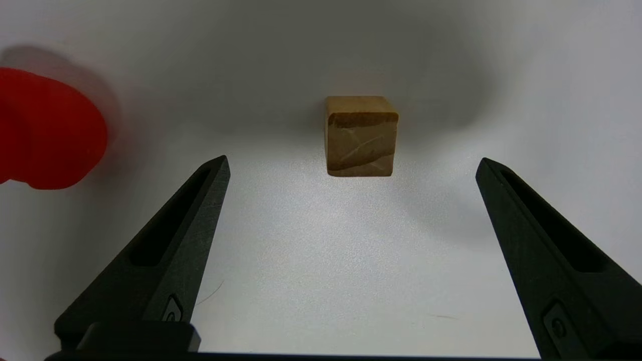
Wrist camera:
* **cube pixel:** <360, 135>
